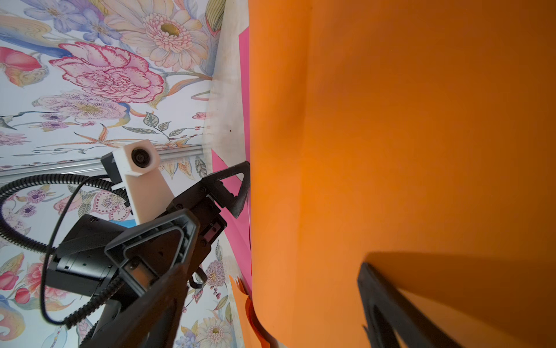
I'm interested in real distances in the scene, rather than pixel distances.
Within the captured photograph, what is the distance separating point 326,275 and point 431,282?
0.196 ft

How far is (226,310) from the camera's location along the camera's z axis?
73.7 centimetres

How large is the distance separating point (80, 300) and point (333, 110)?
0.889 meters

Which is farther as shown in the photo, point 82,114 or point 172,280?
point 82,114

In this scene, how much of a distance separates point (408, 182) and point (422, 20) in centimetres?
5.0

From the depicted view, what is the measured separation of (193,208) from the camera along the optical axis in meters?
0.228

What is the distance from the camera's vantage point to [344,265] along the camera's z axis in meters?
0.107

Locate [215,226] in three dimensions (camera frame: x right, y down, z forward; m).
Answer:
(-0.072, 0.070, 0.249)

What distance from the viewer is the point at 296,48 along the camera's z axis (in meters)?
0.107

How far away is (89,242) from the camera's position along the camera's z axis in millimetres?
206

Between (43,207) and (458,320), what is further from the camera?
(43,207)

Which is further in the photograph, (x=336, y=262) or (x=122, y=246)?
(x=122, y=246)

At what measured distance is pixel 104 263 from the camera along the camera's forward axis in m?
0.205

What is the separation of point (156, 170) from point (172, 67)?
0.612 ft

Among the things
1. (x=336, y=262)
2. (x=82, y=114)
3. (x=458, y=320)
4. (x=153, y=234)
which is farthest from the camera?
(x=82, y=114)

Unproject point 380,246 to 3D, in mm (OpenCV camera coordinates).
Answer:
(48, 33, 87)

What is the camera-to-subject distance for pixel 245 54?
19.8 centimetres

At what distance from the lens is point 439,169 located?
0.213ft

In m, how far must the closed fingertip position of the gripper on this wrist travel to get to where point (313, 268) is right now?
0.047

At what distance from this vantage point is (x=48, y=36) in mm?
226

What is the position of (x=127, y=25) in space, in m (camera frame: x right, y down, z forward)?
(-0.175, -0.160, 0.235)

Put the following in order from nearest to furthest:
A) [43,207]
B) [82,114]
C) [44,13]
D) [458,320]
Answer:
1. [458,320]
2. [44,13]
3. [82,114]
4. [43,207]

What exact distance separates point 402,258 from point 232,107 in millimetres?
243

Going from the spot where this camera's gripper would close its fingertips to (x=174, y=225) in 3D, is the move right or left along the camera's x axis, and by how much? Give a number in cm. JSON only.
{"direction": "left", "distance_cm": 7.1}

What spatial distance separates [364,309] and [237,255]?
36.8 cm

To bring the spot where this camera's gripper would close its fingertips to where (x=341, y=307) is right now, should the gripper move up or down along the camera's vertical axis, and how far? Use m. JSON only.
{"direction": "down", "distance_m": 0.027}

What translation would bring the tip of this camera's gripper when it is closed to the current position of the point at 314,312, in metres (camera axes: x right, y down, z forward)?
(0.030, 0.045, 0.043)
